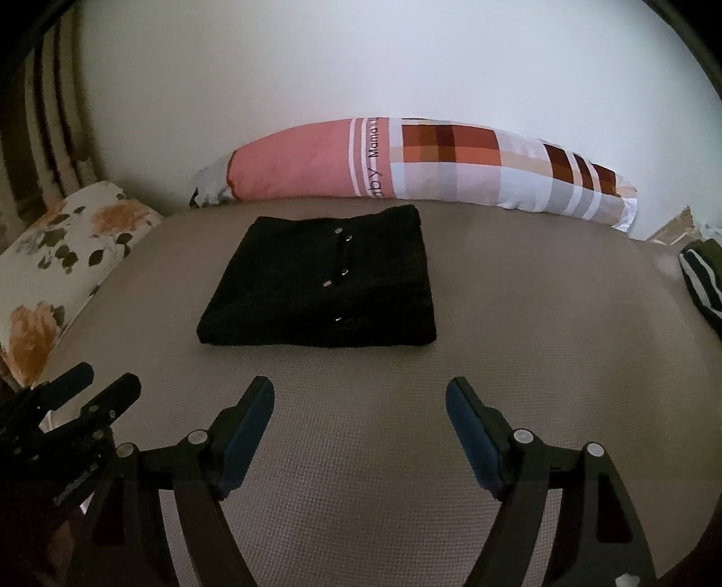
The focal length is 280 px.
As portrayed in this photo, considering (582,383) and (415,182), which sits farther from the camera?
(415,182)

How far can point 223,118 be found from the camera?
0.500 meters

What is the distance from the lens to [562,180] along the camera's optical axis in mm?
366

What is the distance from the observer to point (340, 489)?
178 millimetres

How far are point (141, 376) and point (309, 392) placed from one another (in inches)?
8.90

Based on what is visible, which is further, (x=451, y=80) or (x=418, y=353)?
(x=451, y=80)

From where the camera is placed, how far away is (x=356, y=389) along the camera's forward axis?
0.788 ft

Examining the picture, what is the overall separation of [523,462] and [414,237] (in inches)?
10.87

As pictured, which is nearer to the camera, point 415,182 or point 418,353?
point 418,353

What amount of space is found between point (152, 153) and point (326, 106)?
57.4 cm

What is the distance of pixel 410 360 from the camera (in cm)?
25.7

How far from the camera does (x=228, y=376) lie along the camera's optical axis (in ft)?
0.845

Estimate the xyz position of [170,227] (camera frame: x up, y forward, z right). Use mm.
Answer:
(195, 556, -471)

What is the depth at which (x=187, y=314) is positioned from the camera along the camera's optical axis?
0.329m

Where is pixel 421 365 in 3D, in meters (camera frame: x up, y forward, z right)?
(-0.056, 0.253, 0.057)

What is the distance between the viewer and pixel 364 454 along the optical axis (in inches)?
7.78

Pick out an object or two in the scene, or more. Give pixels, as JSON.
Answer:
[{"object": "dark striped cloth", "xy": [703, 279]}]

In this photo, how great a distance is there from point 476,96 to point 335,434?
23.24 inches
